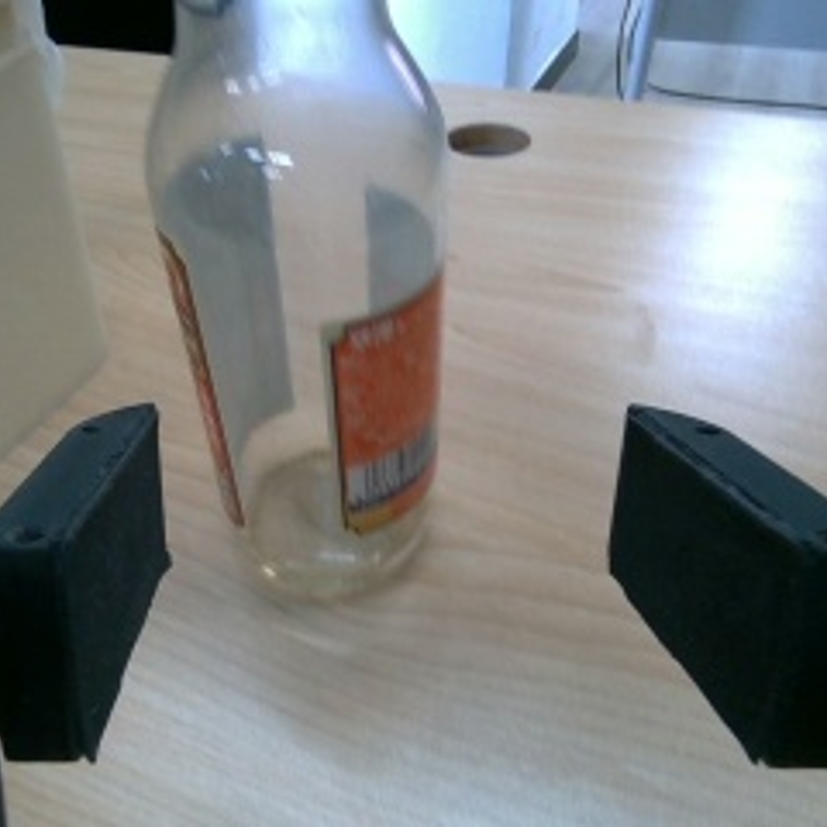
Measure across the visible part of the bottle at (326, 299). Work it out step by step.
True size ≈ 5.6 cm
Endpoints: (174, 299), (442, 299)
Size in the image = 442 - 174 = 268 px
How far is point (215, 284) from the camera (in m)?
0.145
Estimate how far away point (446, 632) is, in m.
0.201
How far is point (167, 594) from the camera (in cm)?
21.6
